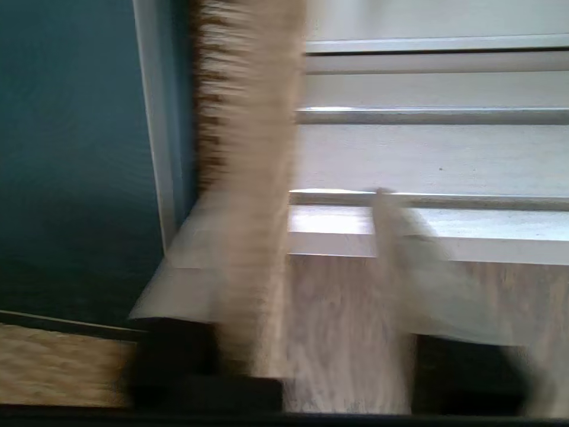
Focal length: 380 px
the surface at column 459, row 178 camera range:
191 mm
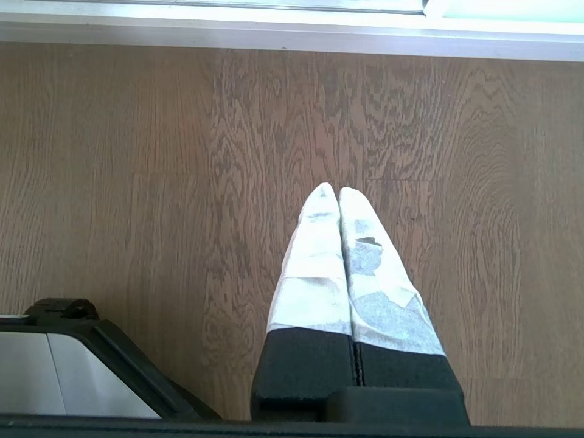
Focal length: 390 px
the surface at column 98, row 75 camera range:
674 mm
